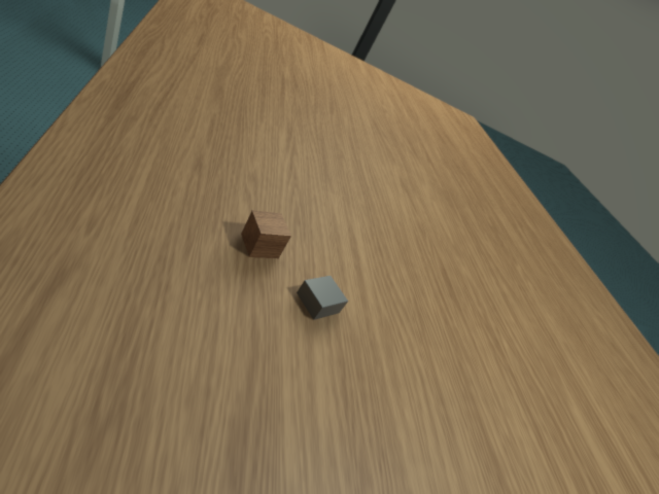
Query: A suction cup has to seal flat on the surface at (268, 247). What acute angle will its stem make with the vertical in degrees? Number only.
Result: 90
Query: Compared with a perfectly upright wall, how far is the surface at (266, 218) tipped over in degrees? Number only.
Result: 90
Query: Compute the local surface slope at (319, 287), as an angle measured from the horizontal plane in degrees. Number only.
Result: 0
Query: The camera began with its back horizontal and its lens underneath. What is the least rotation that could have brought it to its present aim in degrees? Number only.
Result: 55
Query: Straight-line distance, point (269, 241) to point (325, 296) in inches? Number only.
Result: 3.5
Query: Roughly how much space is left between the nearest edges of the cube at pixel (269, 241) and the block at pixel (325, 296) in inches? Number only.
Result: 2.1
